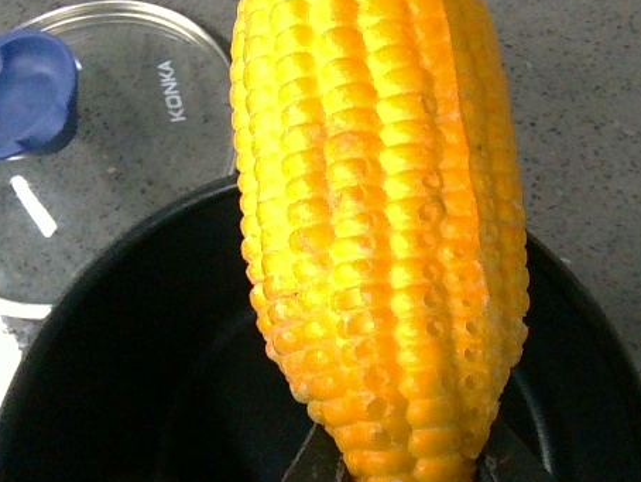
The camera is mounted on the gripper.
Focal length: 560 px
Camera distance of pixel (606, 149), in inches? Close to 9.0 inches.
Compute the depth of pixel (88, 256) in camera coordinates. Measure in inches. 10.2 inches or so.
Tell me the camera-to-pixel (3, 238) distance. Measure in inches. The camera is 10.6 inches from pixel (3, 238).
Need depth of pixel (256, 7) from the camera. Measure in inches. Approximately 3.8 inches.
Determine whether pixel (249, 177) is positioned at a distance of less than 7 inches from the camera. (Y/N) Y
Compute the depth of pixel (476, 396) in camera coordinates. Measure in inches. Looks like 3.0 inches.
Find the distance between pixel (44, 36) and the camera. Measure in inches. 9.5 inches or so.
